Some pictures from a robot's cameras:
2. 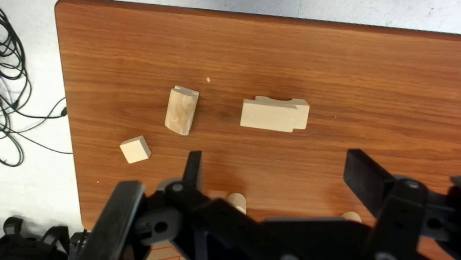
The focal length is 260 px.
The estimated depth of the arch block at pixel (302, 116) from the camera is 0.31 metres.
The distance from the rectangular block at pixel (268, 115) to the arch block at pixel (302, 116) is 0.04 metres.
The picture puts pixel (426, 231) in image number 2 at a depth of 0.11 metres.
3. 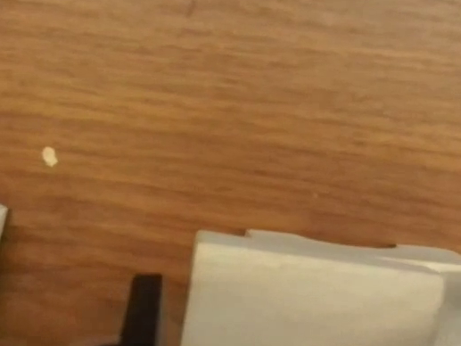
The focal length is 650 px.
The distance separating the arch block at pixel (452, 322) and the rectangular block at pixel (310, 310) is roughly 0.04 metres.
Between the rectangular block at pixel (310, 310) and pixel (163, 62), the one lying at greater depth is pixel (163, 62).
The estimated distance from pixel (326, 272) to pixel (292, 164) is 0.05 metres.
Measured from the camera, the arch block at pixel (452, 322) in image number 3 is 0.17 metres away.
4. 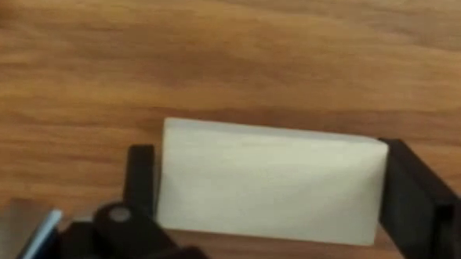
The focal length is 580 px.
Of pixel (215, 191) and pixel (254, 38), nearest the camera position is pixel (215, 191).
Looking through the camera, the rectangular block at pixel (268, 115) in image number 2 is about 0.30 metres away.
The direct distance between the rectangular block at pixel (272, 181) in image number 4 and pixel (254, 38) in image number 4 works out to 0.05 metres.
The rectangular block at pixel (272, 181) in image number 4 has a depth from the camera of 0.16 metres.
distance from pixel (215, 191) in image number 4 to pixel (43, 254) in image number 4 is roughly 0.06 metres
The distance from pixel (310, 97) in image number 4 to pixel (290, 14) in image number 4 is 0.03 metres.
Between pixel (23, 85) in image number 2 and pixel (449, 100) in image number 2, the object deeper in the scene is pixel (23, 85) in image number 2.
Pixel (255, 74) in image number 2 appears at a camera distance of 0.32 metres.
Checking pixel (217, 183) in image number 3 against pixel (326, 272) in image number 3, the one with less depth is pixel (326, 272) in image number 3.
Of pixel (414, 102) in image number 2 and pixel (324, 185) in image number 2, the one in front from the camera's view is pixel (414, 102) in image number 2.
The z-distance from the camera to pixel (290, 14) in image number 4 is 0.19 metres.
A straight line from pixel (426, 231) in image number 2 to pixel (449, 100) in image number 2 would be 0.28 metres long.
